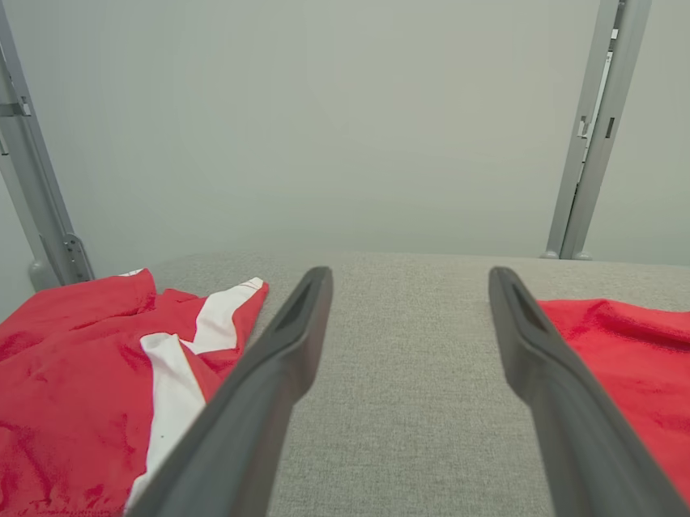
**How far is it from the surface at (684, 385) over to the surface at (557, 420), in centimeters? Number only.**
26.8

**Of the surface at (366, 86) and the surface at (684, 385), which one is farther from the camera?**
surface at (366, 86)

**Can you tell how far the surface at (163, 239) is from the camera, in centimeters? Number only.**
84.9

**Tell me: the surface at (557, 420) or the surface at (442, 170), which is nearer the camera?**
surface at (557, 420)

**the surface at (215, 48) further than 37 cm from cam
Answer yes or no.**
yes

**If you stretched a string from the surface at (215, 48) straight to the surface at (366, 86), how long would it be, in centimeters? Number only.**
25.4

